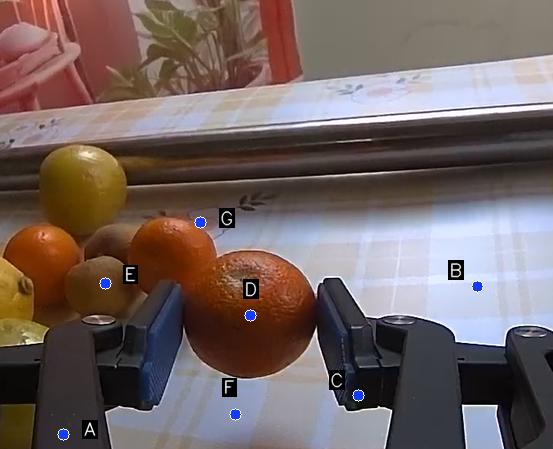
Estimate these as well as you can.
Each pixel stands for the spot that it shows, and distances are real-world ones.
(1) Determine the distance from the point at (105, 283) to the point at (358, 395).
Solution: Around 15.6 cm, point to point.
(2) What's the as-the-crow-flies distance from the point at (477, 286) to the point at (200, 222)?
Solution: ~14.0 cm
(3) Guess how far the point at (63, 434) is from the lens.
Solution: Looks like 6.5 cm.
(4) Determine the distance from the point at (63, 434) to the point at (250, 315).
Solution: roughly 6.9 cm
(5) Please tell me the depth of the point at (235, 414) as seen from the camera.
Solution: About 18.8 cm.
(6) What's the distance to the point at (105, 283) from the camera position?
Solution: Somewhere near 23.3 cm.
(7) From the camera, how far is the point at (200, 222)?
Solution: 29.5 cm or so.
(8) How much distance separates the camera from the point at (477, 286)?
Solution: About 21.4 cm.
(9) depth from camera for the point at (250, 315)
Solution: Maybe 13.1 cm.
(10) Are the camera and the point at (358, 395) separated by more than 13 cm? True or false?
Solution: false
